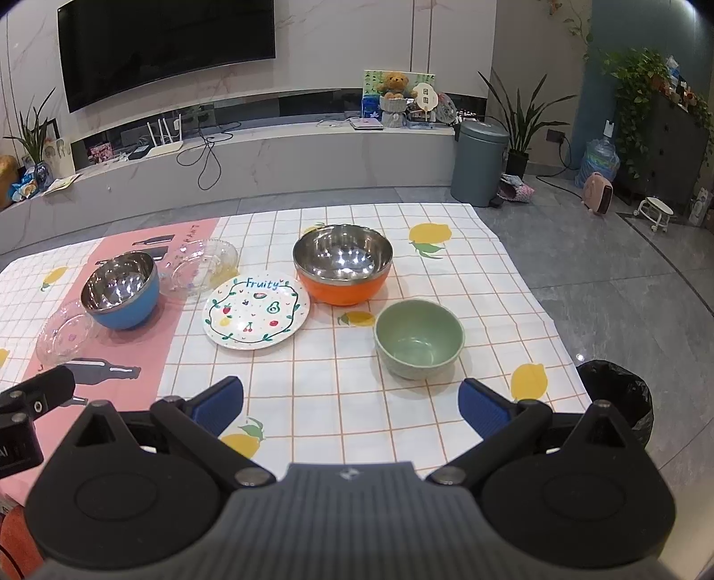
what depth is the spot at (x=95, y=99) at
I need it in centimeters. Roughly 112.3 cm.
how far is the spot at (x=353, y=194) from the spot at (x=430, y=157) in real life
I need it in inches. Close to 17.1 in.
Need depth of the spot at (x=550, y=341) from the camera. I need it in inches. Roughly 15.5 in.
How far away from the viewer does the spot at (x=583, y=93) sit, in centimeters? Looks like 147.4 cm.
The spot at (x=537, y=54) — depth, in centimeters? About 133.0 cm from the camera.
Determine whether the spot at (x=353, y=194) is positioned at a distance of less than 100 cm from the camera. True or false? false
